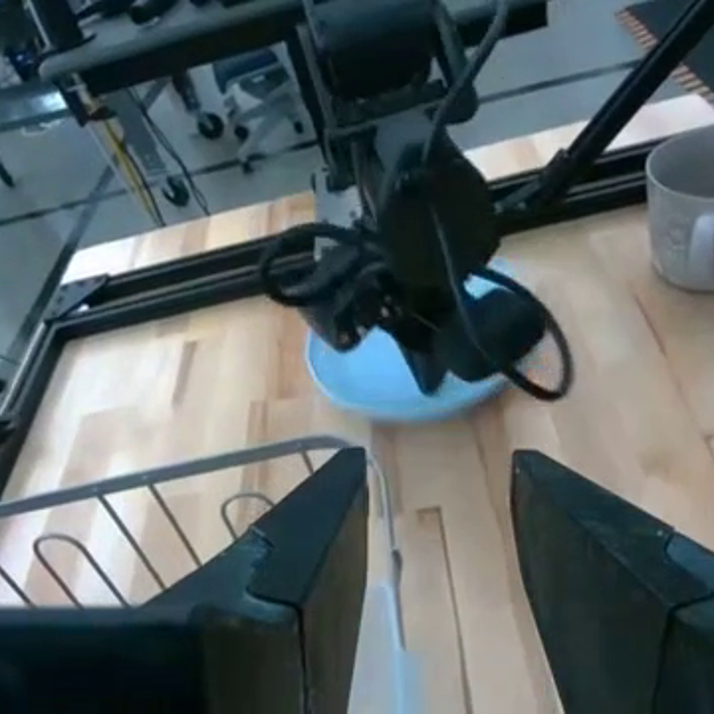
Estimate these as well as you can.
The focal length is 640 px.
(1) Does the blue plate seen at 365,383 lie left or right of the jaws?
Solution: left
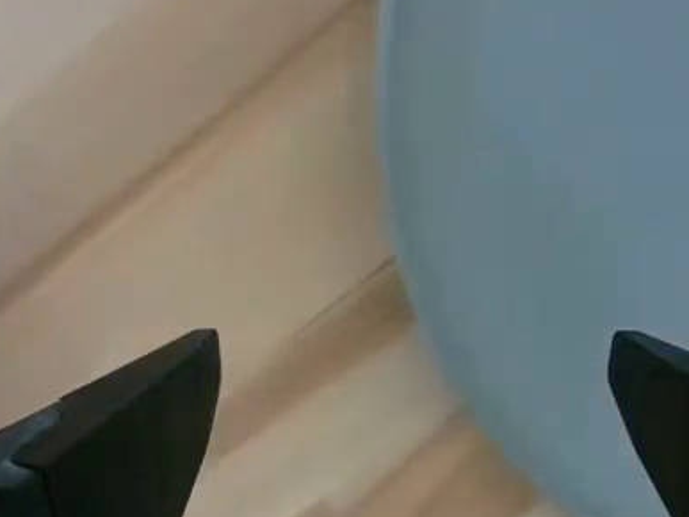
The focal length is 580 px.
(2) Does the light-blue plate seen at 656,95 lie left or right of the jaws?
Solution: right
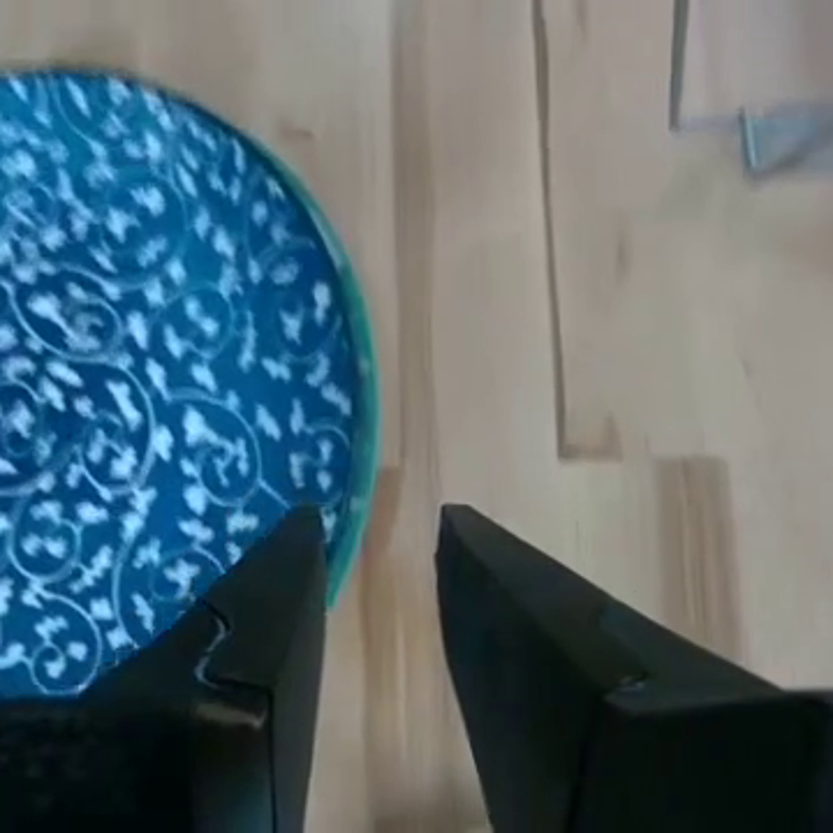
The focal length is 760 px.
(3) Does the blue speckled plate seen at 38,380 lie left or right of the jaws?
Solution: left
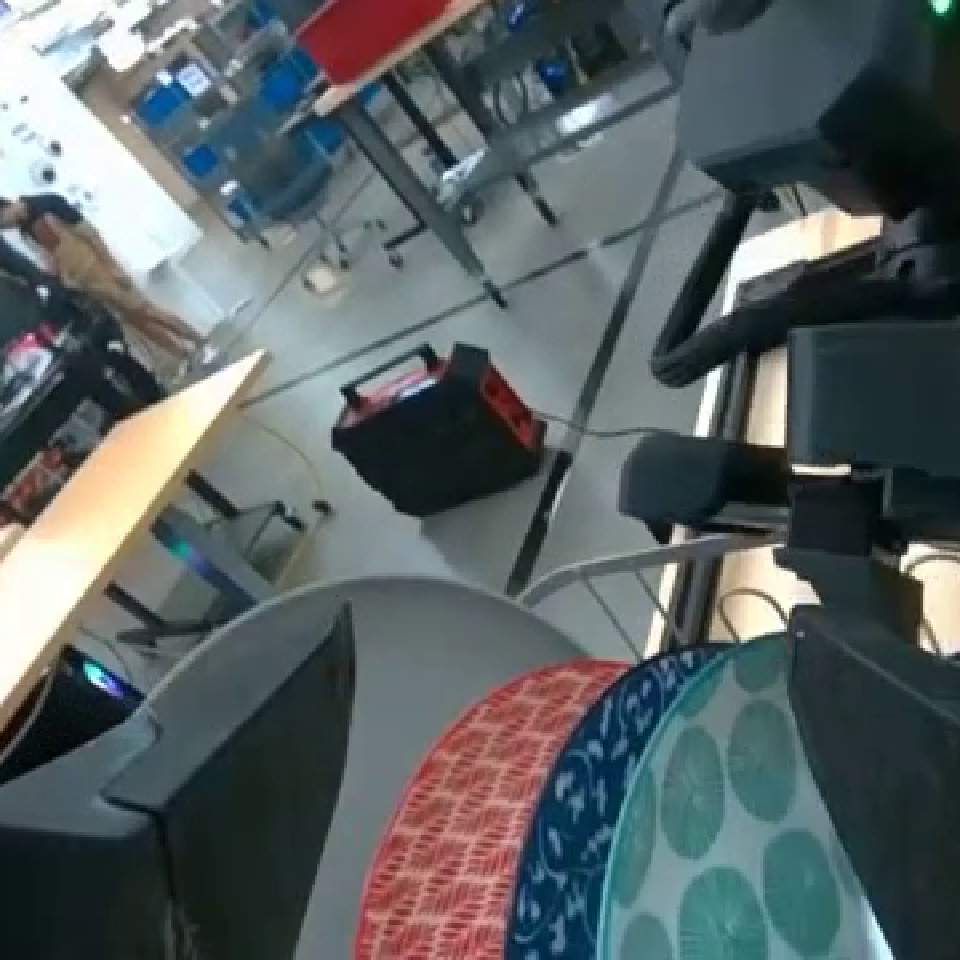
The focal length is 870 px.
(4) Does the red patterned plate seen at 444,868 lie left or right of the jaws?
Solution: left
